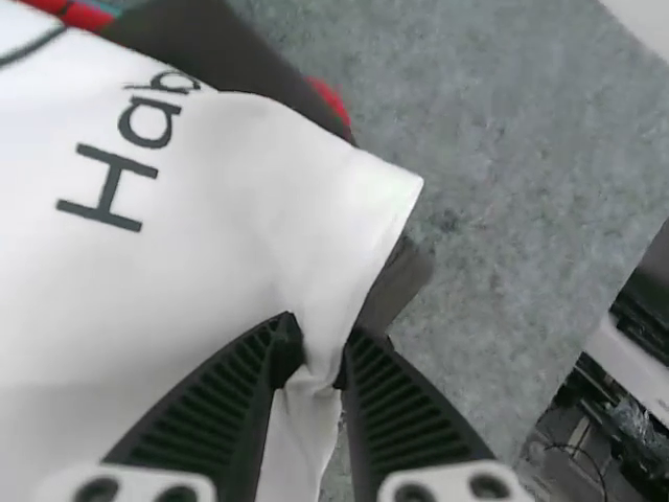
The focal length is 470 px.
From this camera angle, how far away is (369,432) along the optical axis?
0.297 ft

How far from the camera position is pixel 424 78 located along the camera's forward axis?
0.862 ft

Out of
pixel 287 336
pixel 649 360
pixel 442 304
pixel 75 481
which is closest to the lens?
pixel 75 481

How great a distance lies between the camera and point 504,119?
0.884 ft

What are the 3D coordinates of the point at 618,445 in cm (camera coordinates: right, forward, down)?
(62.6, 107.9, 44.2)

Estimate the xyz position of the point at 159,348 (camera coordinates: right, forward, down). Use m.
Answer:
(-0.052, 0.132, 0.027)

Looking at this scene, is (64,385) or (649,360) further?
(649,360)

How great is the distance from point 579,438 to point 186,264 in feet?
3.940

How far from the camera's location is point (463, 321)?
23.9 centimetres

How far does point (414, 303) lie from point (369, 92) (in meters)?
0.114

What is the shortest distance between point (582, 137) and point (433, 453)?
9.91 inches

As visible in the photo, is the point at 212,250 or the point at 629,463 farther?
the point at 629,463

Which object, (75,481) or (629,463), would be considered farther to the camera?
(629,463)

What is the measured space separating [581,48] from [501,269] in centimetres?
15.3

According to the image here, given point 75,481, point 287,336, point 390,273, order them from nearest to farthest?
point 75,481 < point 287,336 < point 390,273

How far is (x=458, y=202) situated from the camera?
0.252 metres

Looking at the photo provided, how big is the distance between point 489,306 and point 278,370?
15.8 cm

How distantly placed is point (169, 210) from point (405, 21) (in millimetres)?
198

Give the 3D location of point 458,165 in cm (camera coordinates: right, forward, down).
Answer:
(6.2, 25.7, -4.7)

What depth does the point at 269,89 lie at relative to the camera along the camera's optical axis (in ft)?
0.543

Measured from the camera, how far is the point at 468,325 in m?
0.239

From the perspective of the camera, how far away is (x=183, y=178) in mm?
135

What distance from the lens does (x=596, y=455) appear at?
3.580 feet
